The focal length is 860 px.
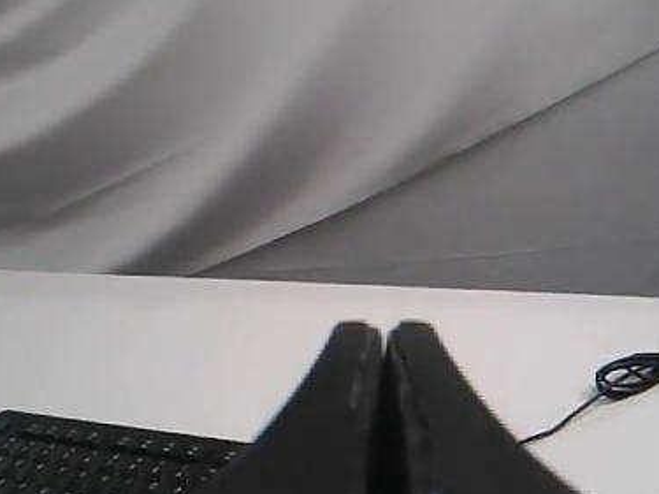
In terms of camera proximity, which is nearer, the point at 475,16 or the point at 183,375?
the point at 183,375

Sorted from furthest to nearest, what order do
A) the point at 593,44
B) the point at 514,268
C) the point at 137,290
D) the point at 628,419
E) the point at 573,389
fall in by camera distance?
the point at 514,268, the point at 593,44, the point at 137,290, the point at 573,389, the point at 628,419

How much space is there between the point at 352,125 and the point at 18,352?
20.30 inches

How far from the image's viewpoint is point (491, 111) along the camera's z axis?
3.519 ft

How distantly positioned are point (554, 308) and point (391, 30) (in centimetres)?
50.2

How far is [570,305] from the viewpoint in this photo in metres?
0.713

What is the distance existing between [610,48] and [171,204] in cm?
66.4

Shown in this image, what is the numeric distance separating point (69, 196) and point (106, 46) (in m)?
0.254

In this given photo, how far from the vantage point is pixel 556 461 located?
0.521 meters

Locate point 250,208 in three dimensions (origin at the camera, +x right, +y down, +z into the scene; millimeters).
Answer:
(-114, -56, 1255)

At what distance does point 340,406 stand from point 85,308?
859 millimetres

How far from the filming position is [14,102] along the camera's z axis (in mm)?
1334

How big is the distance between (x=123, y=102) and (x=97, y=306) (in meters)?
0.449

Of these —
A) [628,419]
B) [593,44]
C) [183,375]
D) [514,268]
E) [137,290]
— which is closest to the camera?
[628,419]

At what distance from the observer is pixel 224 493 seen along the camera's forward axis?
7.4 centimetres

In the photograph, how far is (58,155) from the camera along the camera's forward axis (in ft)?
4.399

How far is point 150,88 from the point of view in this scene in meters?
1.239

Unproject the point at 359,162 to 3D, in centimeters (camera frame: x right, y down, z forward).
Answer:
(4.0, -11.4, 116.4)

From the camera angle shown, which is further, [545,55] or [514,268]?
[514,268]

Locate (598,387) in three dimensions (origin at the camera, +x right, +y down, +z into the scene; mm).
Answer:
(181, 94, 585)

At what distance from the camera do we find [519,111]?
41.74 inches

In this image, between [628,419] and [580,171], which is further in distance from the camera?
[580,171]

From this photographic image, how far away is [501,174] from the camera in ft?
3.625
